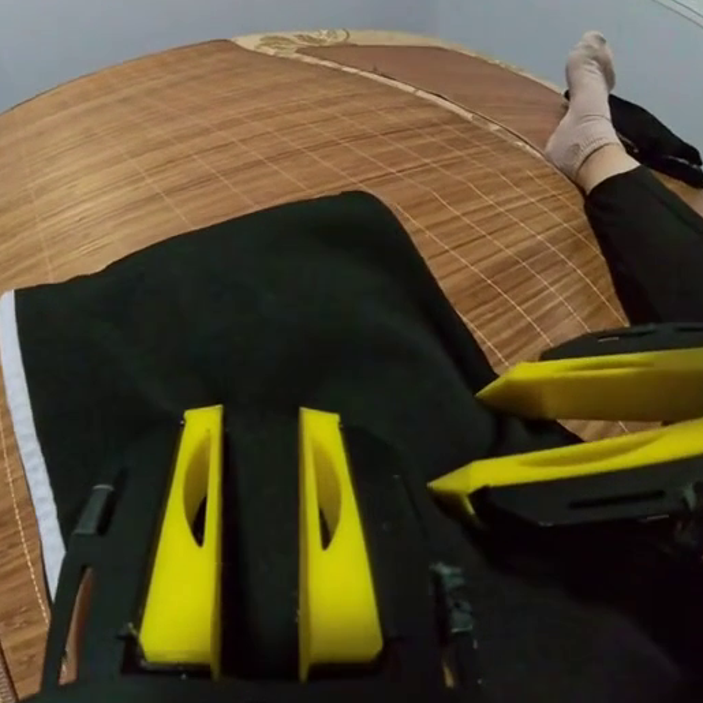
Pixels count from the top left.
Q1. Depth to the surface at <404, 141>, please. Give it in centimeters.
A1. 59.4 cm

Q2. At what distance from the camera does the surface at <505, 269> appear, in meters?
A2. 0.413 m

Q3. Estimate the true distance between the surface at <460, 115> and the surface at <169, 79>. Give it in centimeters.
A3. 75.3 cm

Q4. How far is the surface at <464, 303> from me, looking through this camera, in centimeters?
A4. 36.8 cm

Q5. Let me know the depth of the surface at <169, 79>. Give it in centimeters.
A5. 85.6 cm

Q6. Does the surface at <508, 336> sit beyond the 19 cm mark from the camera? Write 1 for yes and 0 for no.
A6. 1

